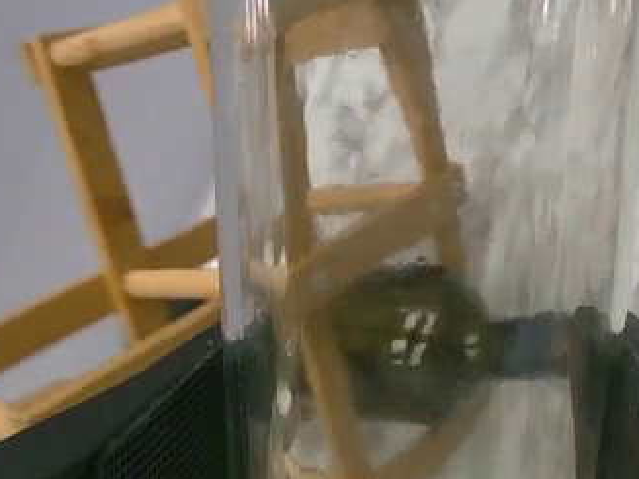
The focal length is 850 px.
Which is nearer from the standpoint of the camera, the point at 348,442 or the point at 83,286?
the point at 348,442

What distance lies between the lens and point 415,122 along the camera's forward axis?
0.333ft

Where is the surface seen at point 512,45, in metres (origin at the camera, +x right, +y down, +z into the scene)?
(0.024, -0.024, 0.101)

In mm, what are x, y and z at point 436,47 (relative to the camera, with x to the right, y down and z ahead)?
(14, -23, 100)

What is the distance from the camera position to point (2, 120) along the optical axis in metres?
0.590

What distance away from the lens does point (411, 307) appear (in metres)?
0.109

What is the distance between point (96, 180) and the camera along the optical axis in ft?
1.285

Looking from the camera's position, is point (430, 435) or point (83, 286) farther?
point (83, 286)

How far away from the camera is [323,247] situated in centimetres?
10.8

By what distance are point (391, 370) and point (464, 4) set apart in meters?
0.048

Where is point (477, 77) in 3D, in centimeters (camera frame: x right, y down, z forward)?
(1.9, -2.0, 10.1)

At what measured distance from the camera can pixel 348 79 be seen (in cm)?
10.2

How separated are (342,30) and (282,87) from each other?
10mm

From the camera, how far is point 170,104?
2.172 feet

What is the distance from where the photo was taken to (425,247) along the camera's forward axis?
0.345 ft

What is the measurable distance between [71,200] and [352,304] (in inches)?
21.50

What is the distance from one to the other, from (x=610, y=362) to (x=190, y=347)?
0.062 m

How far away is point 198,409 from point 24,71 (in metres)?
0.526

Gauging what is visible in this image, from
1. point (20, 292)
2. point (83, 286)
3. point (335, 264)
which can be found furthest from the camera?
point (20, 292)

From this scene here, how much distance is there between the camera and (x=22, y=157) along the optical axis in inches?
23.63

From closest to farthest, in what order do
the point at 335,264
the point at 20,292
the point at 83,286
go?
the point at 335,264 → the point at 83,286 → the point at 20,292

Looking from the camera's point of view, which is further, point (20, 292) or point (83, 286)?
point (20, 292)
